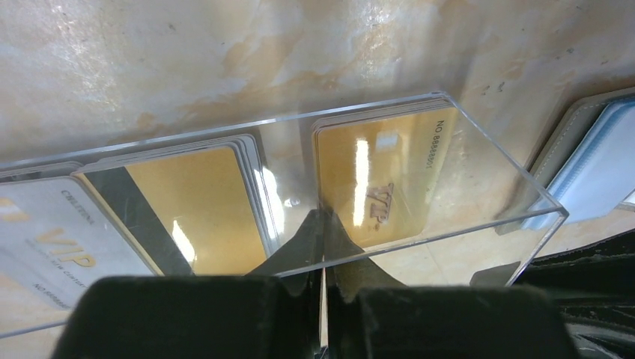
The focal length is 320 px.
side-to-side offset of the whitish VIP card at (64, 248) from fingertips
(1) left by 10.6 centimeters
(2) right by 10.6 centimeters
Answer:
(1) left by 10.6 centimeters
